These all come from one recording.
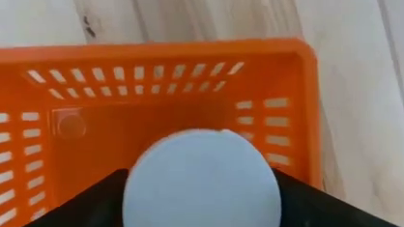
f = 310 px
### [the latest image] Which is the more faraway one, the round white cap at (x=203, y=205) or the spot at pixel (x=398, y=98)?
Between the round white cap at (x=203, y=205) and the spot at pixel (x=398, y=98), the one lying at greater depth is the spot at pixel (x=398, y=98).

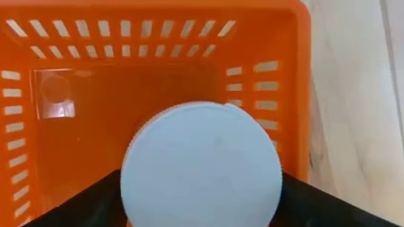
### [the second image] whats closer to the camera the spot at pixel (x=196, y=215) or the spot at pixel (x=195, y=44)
Weighing the spot at pixel (x=196, y=215) against the spot at pixel (x=195, y=44) for camera distance, the nearer is the spot at pixel (x=196, y=215).

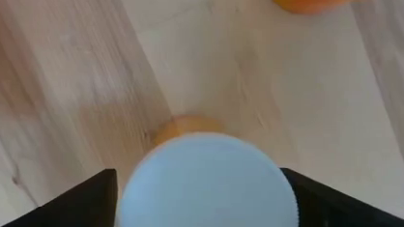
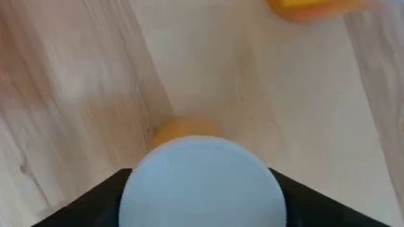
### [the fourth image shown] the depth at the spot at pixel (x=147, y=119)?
By my estimate, the spot at pixel (x=147, y=119) is 14.7 cm from the camera.

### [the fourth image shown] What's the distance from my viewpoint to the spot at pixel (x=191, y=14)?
In camera coordinates, the spot at pixel (x=191, y=14) has a depth of 14.3 cm.

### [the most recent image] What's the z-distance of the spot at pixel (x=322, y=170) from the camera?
The spot at pixel (x=322, y=170) has a depth from the camera of 16.0 cm.

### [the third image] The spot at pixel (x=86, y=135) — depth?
The camera's distance to the spot at pixel (x=86, y=135) comes out to 13.6 cm.

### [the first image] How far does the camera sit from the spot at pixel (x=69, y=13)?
The camera's distance to the spot at pixel (x=69, y=13) comes out to 14.3 cm.

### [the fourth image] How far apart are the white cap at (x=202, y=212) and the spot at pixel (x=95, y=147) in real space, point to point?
The distance from the white cap at (x=202, y=212) to the spot at pixel (x=95, y=147) is 8.1 cm.

